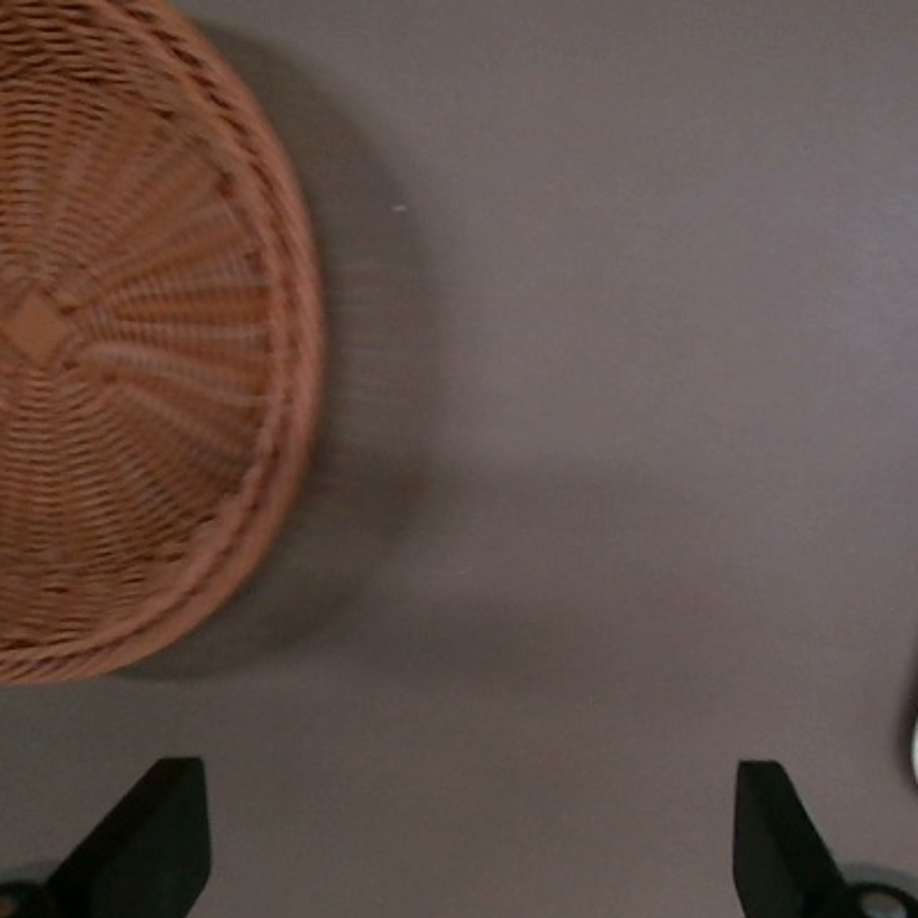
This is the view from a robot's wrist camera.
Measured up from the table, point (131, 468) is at 1.6 centimetres.
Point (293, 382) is 5.7 centimetres above the table.
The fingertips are 22.2 centimetres off the table.
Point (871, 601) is 0.0 centimetres above the table.
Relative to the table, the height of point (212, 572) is 5.7 centimetres.
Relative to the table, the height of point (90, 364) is 1.6 centimetres.
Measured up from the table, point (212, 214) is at 1.7 centimetres.
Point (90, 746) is 0.0 centimetres above the table.
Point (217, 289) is 1.6 centimetres above the table.
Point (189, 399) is 1.6 centimetres above the table.
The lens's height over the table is 37.2 centimetres.
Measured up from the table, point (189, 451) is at 1.6 centimetres.
